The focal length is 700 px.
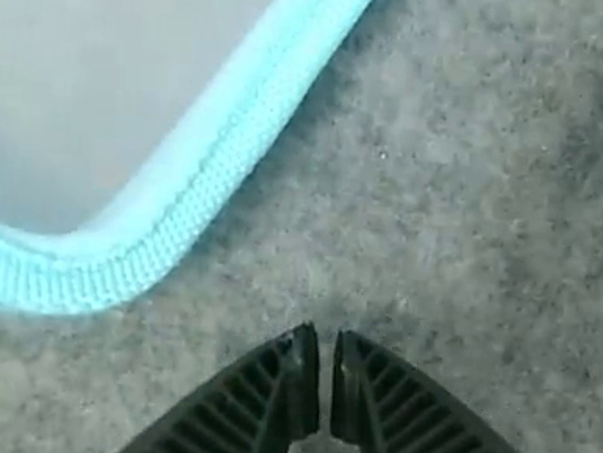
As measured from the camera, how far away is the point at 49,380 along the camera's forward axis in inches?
5.19

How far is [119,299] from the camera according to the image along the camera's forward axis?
13.0 cm

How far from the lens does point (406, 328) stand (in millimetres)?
137

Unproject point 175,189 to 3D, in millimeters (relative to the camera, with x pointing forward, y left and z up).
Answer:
(131, 23, 7)

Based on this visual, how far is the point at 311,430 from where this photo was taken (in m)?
0.12

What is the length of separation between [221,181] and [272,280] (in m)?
0.02

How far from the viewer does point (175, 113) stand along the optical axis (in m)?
0.14

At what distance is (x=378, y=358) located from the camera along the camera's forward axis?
0.12 metres

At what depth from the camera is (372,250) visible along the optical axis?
0.453 feet

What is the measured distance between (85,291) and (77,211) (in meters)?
0.02

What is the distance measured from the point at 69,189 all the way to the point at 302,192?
0.138 feet

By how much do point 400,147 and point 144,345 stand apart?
6.2 centimetres

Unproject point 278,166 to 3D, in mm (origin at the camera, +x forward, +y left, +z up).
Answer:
(138, 4, 12)

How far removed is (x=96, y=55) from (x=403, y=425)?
87 mm

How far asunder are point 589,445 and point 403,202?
63mm

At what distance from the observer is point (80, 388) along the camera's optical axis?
5.20 inches

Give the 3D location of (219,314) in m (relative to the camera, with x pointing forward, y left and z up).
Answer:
(0.135, 0.015, -0.017)

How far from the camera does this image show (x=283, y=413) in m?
0.11
